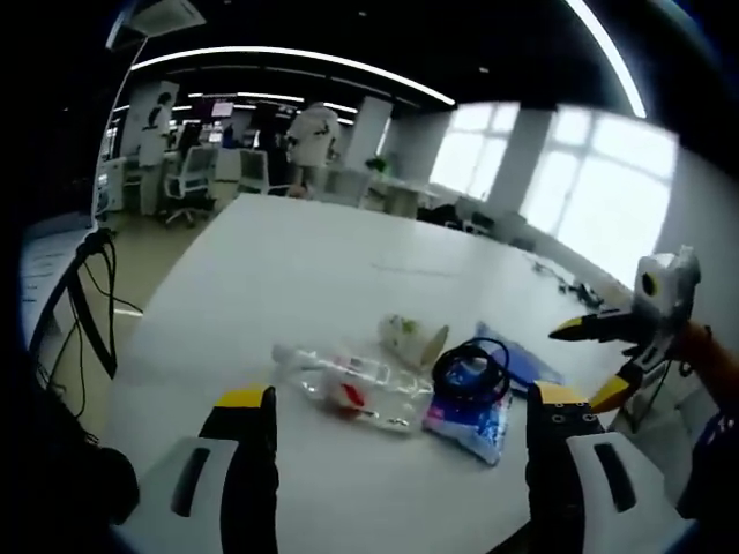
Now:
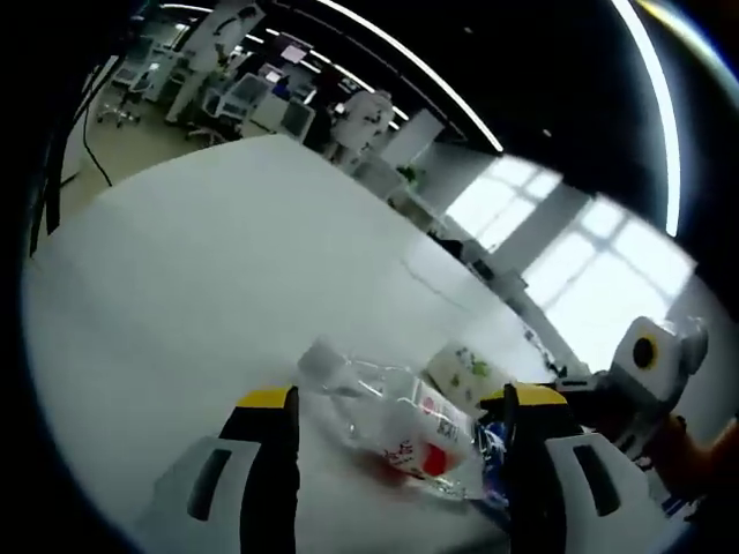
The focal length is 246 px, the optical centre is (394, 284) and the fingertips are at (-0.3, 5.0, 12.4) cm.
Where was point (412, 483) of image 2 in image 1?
[360, 416]
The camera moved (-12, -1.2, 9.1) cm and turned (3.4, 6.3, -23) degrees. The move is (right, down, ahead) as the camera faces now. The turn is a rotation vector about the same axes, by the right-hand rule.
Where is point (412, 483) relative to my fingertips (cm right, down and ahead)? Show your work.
In image 1: (360, 416)
Lens distortion: too large to triangulate
Estimated depth ≈ 13.3 cm
Right of the camera ≈ 1.3 cm
Down from the camera ≈ 14.2 cm
Offset = (right, down, depth) - fingertips = (1.3, 14.2, 13.3) - (-0.3, 5.0, 12.4) = (1.6, 9.2, 0.9) cm
Between the fingers? no
